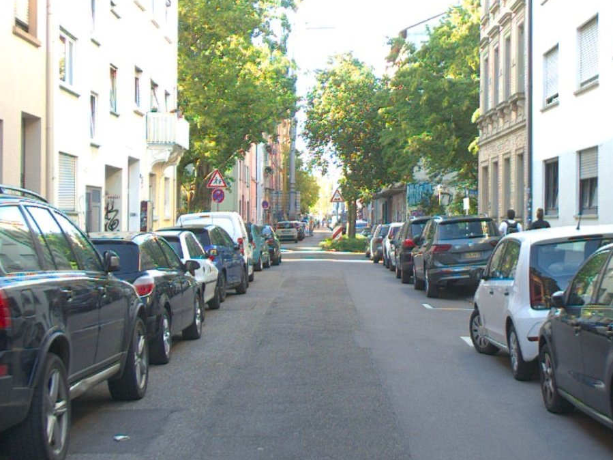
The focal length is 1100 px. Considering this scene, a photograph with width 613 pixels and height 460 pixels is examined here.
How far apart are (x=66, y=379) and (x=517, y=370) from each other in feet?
19.2

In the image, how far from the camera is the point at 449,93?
4952 centimetres

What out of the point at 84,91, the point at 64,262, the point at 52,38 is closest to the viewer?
the point at 64,262

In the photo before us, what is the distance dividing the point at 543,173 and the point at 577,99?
4.22m

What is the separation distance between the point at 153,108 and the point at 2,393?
1290 inches

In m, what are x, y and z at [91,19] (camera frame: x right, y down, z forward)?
(-5.52, -5.14, 28.38)

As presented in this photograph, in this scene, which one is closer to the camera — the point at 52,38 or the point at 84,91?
the point at 52,38

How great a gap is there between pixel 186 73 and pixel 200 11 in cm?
435

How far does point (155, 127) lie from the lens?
37.9m

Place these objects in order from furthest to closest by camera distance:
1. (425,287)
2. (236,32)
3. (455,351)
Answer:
(236,32) > (425,287) > (455,351)

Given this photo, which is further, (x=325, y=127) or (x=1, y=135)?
(x=325, y=127)

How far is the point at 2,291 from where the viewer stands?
21.0 feet

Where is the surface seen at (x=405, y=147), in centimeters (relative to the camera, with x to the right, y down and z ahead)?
(401, -316, 4443)

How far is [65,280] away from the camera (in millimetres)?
7442

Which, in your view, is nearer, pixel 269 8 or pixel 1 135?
pixel 1 135

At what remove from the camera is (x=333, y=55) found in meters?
61.5

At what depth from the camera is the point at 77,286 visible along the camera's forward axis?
7.71 metres

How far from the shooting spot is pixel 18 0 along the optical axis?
21981 mm

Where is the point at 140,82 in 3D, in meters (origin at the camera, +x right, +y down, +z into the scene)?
(-5.55, -4.69, 37.06)

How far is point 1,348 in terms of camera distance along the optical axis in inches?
247

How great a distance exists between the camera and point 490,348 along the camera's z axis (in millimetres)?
13728

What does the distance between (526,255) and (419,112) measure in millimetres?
36314

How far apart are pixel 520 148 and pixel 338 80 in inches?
1109
